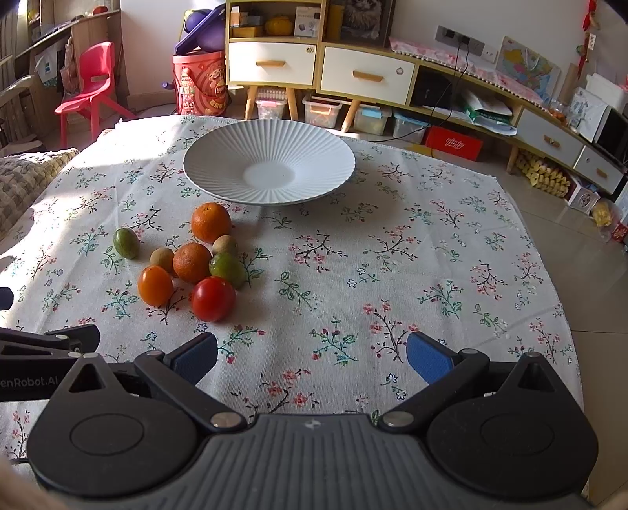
A grasp on the red tomato at (212, 298) requires a jaw opening of about 3.6cm.
The green fruit at (228, 269) lies at roughly 24.1cm from the camera.
